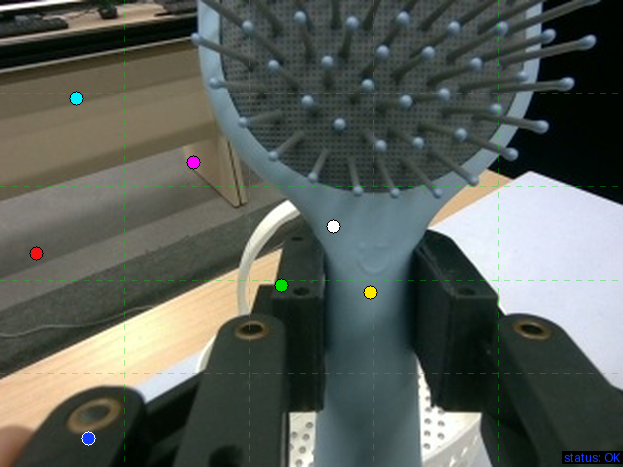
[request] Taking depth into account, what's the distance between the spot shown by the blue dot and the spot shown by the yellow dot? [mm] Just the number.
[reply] 57
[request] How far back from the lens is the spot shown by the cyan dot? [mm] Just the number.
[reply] 1261
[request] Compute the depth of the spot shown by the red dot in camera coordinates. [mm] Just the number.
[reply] 1661
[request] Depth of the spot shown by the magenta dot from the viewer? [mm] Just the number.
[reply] 2058
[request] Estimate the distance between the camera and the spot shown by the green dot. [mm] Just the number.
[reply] 81
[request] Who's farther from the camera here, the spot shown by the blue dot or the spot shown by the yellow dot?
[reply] spot shown by the yellow dot
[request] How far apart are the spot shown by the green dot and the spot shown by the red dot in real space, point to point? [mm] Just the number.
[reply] 1898
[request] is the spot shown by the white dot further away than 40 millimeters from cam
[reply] Yes
